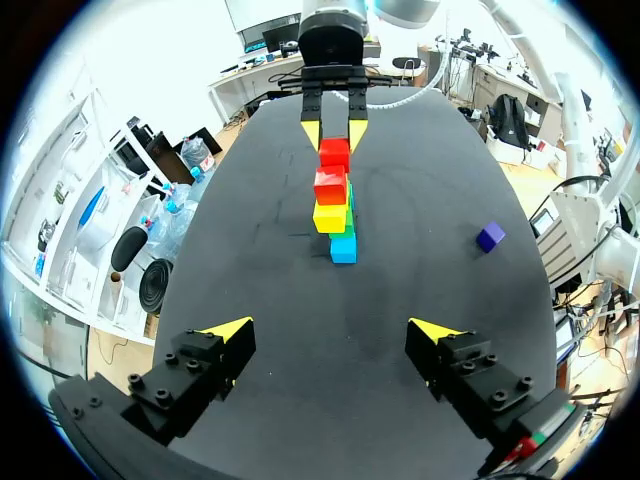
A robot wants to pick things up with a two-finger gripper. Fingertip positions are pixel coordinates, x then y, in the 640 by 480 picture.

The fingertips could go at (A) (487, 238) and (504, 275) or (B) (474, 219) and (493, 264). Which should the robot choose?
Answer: B

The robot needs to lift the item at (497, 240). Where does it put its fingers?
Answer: [[479, 225], [498, 255]]

